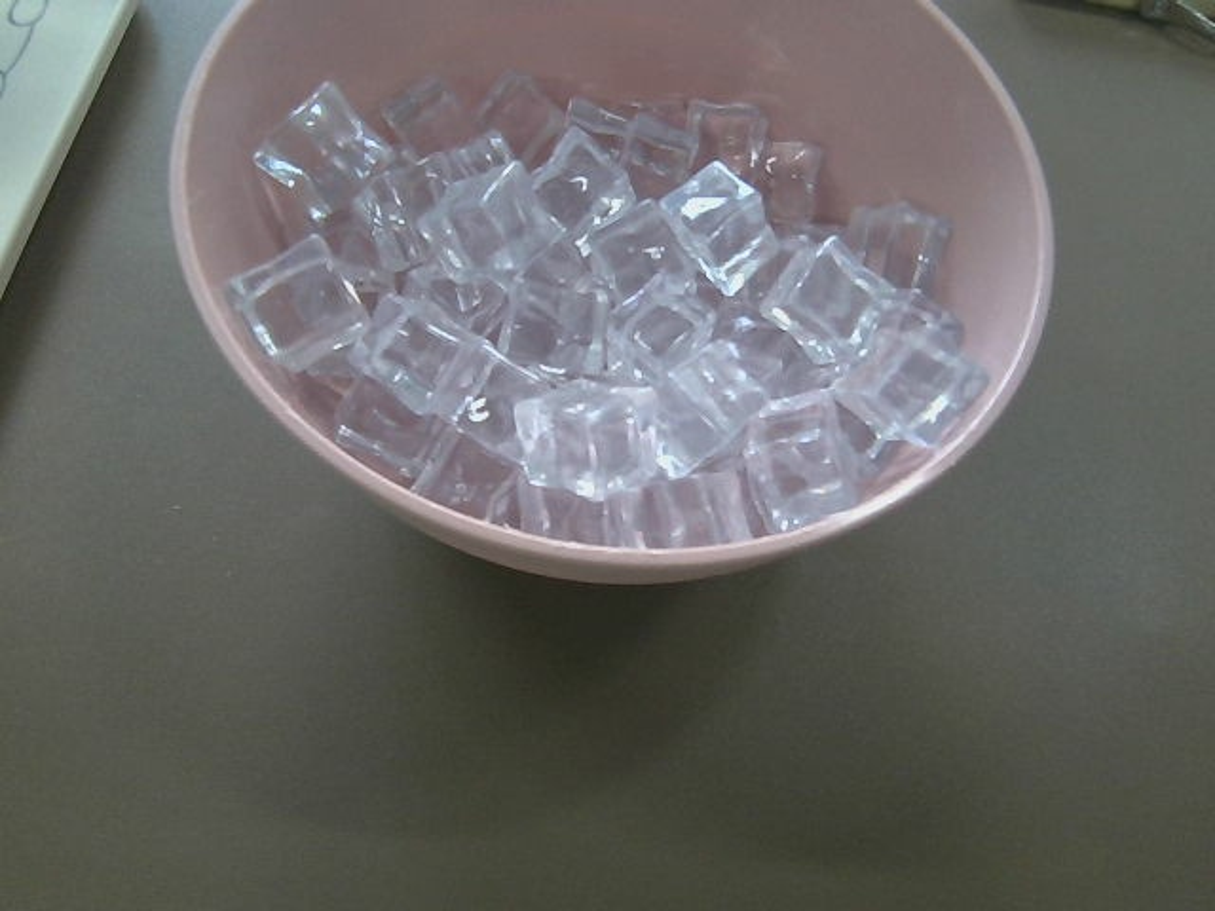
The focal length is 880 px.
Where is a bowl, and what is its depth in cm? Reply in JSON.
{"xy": [876, 80], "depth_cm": 25.9}
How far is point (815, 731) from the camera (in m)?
0.253
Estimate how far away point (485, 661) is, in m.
0.251
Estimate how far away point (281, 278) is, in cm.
20.0
